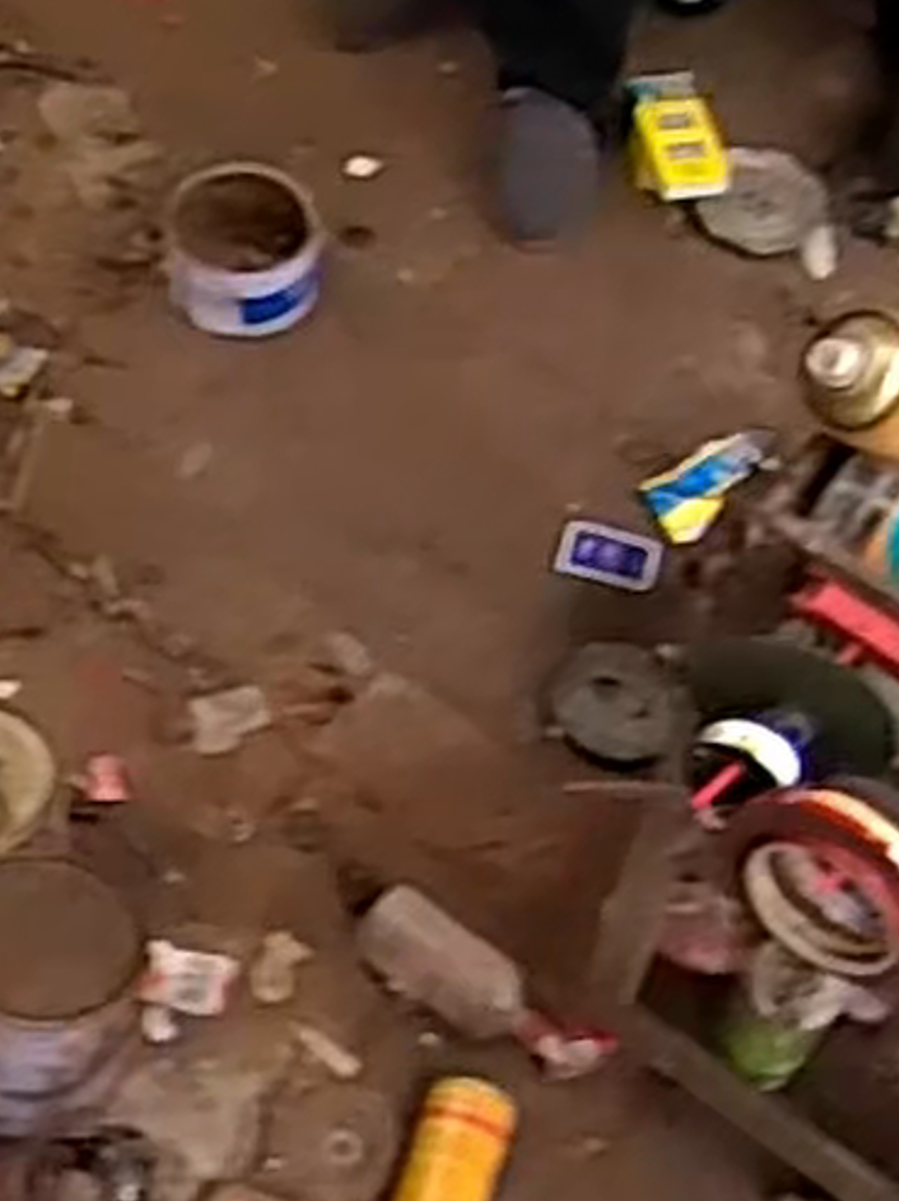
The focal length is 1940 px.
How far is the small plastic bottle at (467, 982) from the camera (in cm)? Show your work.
Endpoints: (363, 905), (594, 1072)
Physical size ~ 23.2 cm
Size in pixels = sqrt((594 - 363)**2 + (1072 - 905)**2) = 285 px
Depth = focal length * physical size / size in pixels = 1940 * 23.2 / 285 = 157.9 cm
